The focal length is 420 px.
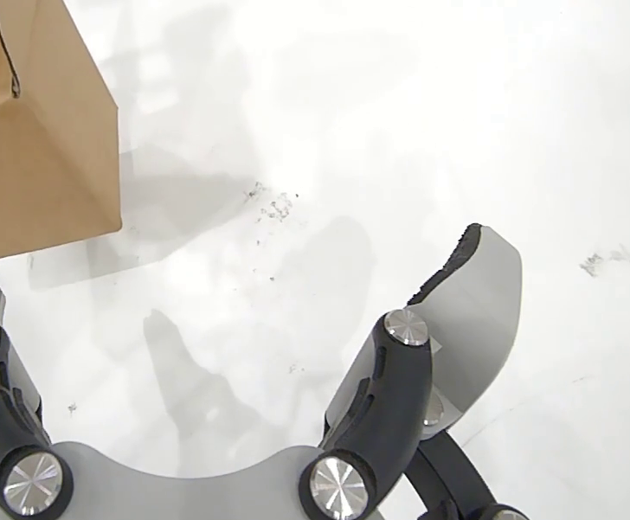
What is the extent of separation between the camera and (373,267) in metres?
0.200

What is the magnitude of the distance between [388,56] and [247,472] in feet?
0.707

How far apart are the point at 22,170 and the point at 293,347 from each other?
13.2 centimetres

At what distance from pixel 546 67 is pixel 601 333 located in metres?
0.124

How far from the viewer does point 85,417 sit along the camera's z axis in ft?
0.608

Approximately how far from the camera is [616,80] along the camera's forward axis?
8.54 inches

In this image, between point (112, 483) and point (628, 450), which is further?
point (628, 450)

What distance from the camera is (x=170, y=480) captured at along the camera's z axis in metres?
0.060

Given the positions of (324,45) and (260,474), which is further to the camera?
(324,45)

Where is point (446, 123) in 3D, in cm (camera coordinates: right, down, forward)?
(6.1, -6.5, 21.4)

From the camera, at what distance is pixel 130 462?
182mm

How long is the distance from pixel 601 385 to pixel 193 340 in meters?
0.165

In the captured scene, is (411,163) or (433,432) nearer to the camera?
(433,432)

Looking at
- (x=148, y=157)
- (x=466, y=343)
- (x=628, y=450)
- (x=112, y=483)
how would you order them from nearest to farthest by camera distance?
(x=112, y=483)
(x=466, y=343)
(x=628, y=450)
(x=148, y=157)

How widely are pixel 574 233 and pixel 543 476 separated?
9.6cm

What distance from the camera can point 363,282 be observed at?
0.650ft

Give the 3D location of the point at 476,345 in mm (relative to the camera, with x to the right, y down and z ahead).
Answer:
(27, 15, 85)

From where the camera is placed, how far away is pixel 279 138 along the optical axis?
0.214 m

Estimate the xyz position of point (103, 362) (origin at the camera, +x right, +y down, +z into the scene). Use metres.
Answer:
(-0.104, 0.052, 0.191)

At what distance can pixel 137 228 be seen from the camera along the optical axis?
0.671 feet

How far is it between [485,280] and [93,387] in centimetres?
17.9

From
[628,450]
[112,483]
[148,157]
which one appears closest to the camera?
[112,483]

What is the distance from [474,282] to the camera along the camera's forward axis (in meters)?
0.088
